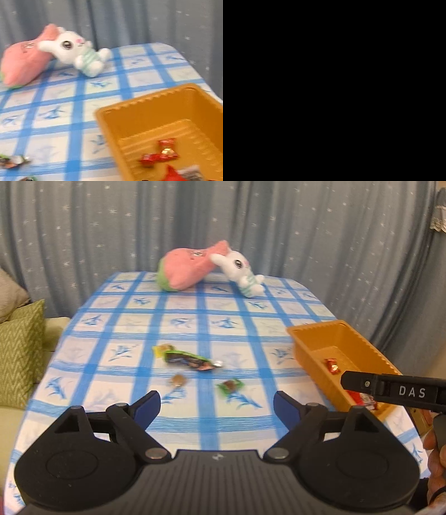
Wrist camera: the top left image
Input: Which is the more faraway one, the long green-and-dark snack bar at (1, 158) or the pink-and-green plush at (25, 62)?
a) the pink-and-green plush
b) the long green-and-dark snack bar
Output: a)
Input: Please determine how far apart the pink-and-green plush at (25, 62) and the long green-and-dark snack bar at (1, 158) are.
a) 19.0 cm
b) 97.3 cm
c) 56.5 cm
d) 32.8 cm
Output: d)
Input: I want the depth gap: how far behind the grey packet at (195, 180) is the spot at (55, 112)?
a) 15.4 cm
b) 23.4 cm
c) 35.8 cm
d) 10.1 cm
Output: b)
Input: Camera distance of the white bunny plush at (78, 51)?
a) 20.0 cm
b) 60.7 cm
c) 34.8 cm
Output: b)
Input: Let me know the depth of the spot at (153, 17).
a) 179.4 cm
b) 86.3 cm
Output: b)
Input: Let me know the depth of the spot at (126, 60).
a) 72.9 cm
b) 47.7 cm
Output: a)
